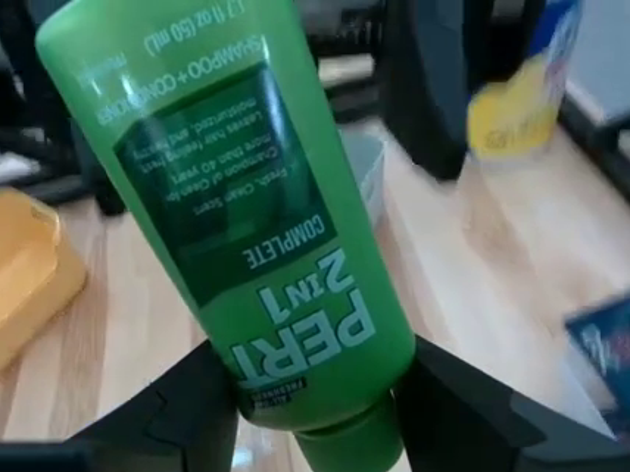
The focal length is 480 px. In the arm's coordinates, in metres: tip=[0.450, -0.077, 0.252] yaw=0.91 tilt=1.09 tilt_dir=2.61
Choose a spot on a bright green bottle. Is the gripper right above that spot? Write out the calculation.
Bright green bottle: at (243, 221)
Going straight down, the gripper lands at: (317, 348)
Error right in the picture ≈ -0.004 m
Error up in the picture ≈ -0.004 m
Picture right, in the arm's axes = (cos(yaw), sin(yaw)) = (cos(0.91), sin(0.91)) = (0.614, 0.790)
Picture up, in the arm's axes = (-sin(yaw), cos(yaw)) = (-0.790, 0.614)
Move = error right * picture right + error up * picture up = -0.004 * (0.614, 0.790) + (-0.004) * (-0.790, 0.614) = (0.001, -0.006) m
Goal = tip + move = (0.450, -0.077) + (0.001, -0.006) = (0.451, -0.083) m
Distance to move = sqrt(0.001^2 + (-0.006)^2) = 0.006 m
Lined up (within 0.02 m)? 0.006 < 0.02, so yes
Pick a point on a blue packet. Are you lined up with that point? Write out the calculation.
Blue packet: at (624, 353)
Going straight down, the gripper lands at: (317, 348)
Error right in the picture ≈ 0.154 m
Error up in the picture ≈ 0.084 m
Picture right, in the arm's axes = (cos(yaw), sin(yaw)) = (cos(0.91), sin(0.91)) = (0.614, 0.790)
Picture up, in the arm's axes = (-sin(yaw), cos(yaw)) = (-0.790, 0.614)
Move = error right * picture right + error up * picture up = 0.154 * (0.614, 0.790) + 0.084 * (-0.790, 0.614) = (0.028, 0.173) m
Goal = tip + move = (0.450, -0.077) + (0.028, 0.173) = (0.478, 0.096) m
Distance to move = sqrt(0.028^2 + 0.173^2) = 0.175 m
Lined up (within 0.02 m)? 0.175 >= 0.02, so no
